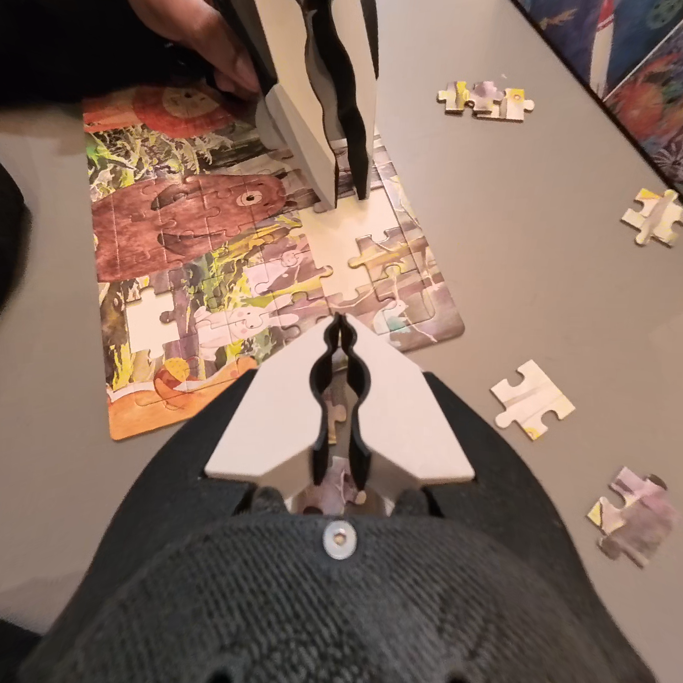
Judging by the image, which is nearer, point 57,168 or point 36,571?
point 36,571

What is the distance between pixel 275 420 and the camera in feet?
0.25

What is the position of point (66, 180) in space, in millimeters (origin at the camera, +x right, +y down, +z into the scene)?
(-205, -120, 214)

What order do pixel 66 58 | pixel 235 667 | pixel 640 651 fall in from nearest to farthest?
pixel 235 667 < pixel 640 651 < pixel 66 58

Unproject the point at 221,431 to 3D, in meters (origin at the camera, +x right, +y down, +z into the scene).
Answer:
(-0.031, 0.023, 0.074)

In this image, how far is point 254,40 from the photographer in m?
0.13

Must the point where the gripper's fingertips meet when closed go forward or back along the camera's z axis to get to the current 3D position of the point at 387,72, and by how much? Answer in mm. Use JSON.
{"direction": "forward", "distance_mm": 81}

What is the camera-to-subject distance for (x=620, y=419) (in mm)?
158

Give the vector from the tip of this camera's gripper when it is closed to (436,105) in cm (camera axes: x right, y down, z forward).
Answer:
(7.4, -17.0, 7.1)

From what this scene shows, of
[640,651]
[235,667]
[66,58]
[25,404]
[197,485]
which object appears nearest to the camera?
[235,667]

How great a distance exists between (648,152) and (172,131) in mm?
347

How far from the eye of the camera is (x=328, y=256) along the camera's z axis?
191mm

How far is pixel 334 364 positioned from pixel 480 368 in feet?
0.28

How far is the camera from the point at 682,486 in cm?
14.8

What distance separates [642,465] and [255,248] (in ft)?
0.84

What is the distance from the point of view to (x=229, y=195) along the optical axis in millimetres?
206

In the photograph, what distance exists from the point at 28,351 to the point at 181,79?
240mm

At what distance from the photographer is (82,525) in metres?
0.15

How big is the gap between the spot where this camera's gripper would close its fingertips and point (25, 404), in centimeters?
19.7

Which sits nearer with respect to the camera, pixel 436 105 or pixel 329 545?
pixel 329 545

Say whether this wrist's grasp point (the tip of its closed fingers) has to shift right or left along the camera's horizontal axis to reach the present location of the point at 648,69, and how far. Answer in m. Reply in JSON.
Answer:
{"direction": "right", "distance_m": 0.204}

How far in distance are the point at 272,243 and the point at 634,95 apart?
0.888 ft

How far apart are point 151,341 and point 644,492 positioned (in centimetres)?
28.7

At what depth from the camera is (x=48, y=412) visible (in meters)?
0.17

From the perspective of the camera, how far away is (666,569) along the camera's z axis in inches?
5.46

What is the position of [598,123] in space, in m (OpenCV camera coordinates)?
(0.191, -0.162, 0.213)
